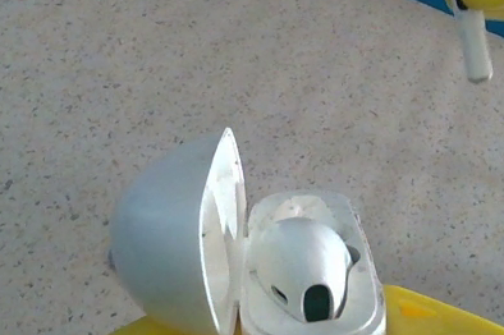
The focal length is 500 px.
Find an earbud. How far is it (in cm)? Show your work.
Position in the image: (302, 260)
Edge pixels: (267, 228), (343, 304)
Size in the image = √((343 − 267)² + (304 − 228)²) = 107 px
Physical size ≈ 1.5 cm
Distance = focal length × physical size / size in the image = 500 × 1.5 / 107 = 7.0 cm
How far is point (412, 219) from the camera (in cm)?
33.3
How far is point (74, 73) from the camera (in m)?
0.355
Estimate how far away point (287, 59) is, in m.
0.420
